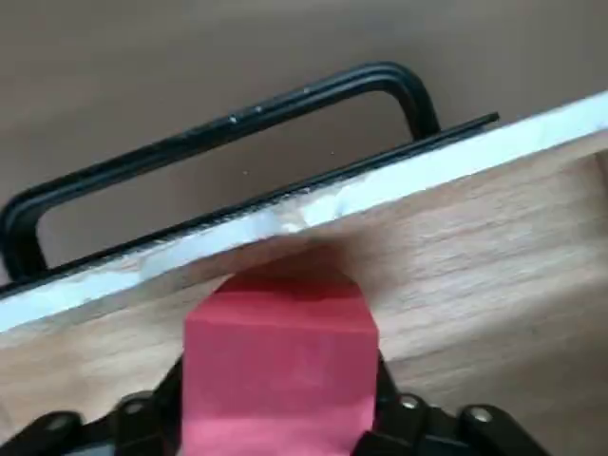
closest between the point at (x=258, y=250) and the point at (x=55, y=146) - the point at (x=258, y=250)
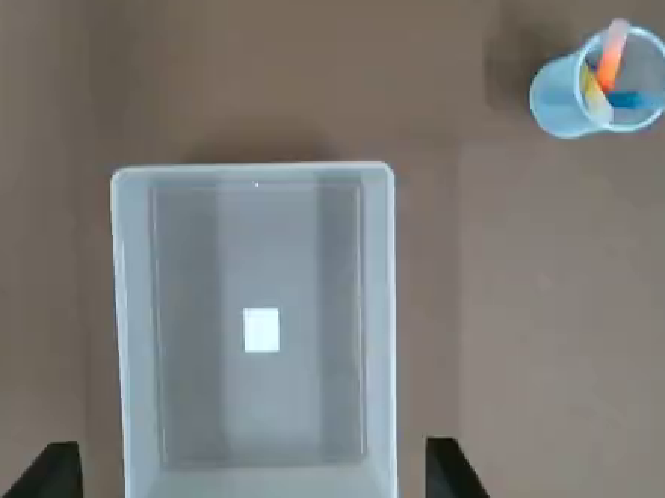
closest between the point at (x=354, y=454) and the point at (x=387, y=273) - the point at (x=387, y=273)
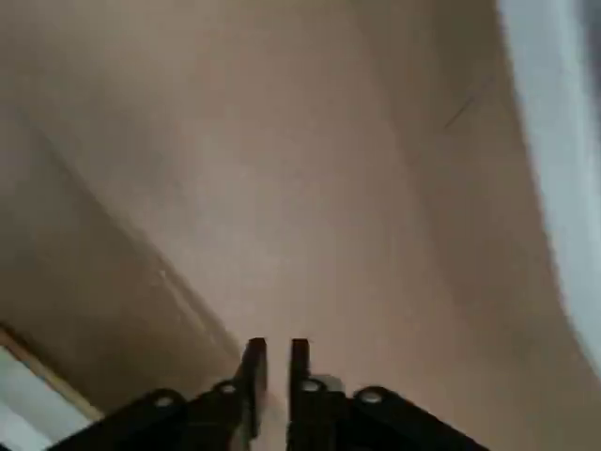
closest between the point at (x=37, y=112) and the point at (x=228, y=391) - the point at (x=228, y=391)
